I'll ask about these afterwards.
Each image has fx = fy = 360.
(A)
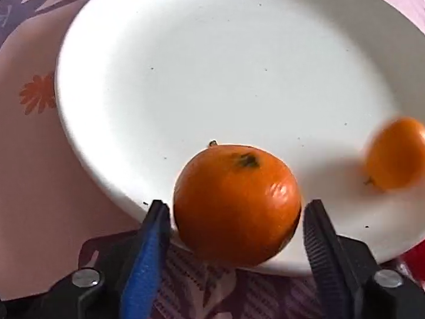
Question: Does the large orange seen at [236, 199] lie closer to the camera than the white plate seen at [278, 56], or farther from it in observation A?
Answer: Closer

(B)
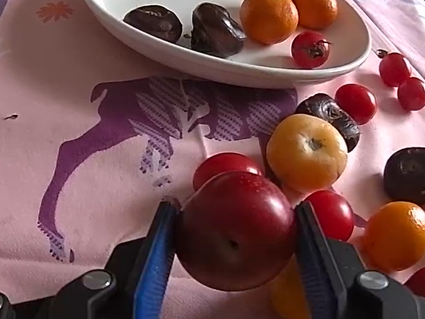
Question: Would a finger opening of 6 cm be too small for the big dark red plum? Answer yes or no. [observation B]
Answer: No

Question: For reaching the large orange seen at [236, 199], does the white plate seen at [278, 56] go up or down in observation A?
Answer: Down

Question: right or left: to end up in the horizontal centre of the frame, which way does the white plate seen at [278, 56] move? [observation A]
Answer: Left

